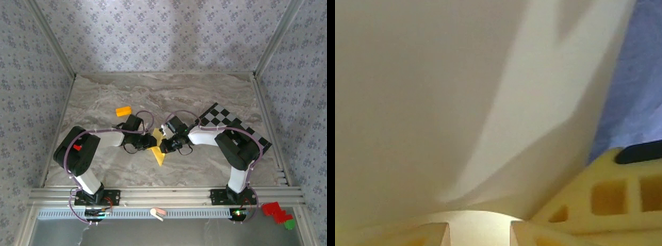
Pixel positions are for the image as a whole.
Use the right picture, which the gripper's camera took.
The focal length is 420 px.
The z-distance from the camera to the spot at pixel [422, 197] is 9.3 cm.
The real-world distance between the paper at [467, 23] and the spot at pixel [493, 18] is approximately 0.7 cm.
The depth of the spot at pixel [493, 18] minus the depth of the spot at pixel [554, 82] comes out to -2.4 cm.
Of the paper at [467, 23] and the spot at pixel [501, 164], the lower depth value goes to the paper at [467, 23].
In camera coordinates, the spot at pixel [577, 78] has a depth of 12.2 cm.
